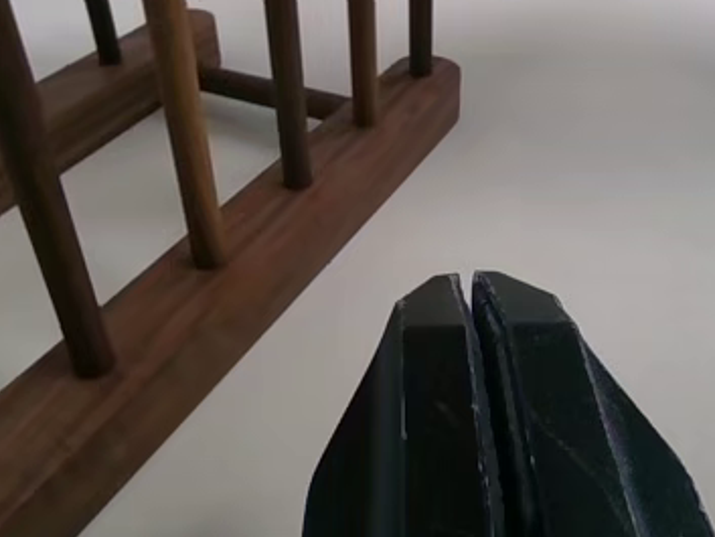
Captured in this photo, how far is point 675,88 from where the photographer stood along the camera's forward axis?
0.28m

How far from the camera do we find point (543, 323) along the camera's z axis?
0.264 feet

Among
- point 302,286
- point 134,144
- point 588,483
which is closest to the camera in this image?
point 588,483

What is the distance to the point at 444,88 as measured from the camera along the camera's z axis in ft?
0.83

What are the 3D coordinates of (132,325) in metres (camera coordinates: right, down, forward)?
(-0.045, 0.011, 0.165)

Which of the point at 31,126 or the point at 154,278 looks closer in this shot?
the point at 31,126

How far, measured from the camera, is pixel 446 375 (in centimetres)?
7.5

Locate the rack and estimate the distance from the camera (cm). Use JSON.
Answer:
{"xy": [152, 329], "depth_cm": 16.5}

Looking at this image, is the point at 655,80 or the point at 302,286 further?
the point at 655,80

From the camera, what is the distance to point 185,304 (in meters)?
0.17

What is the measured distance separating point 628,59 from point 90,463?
9.49 inches

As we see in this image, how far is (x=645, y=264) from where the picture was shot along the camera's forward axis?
7.95 inches

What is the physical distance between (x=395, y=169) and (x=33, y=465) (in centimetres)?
12.9

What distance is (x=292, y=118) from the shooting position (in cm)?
19.3

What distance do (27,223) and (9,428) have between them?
0.04m

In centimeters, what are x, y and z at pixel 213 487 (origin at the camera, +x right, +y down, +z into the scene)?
(-2.7, 4.2, 15.6)

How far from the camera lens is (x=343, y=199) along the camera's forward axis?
20.9 cm
